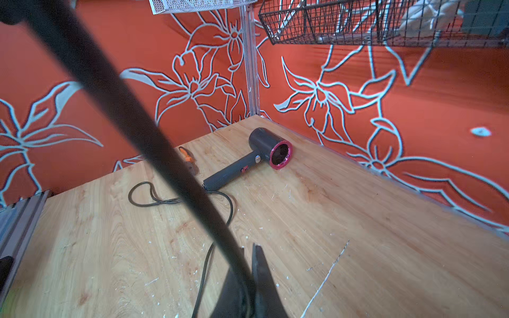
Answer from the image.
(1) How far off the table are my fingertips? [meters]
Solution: 0.210 m.
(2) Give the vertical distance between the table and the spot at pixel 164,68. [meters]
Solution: 0.227 m.
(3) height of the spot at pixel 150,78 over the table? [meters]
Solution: 0.209 m.
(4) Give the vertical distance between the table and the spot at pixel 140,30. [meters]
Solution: 0.324 m.
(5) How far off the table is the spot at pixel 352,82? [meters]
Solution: 0.172 m.
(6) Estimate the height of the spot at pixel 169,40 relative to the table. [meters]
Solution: 0.292 m.
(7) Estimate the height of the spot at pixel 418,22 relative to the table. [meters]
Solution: 0.284 m.
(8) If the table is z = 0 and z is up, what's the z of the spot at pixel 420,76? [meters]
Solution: 0.199 m.
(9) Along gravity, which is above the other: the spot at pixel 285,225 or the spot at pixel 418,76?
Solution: The spot at pixel 418,76.
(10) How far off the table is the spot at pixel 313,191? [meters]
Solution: 0.000 m.
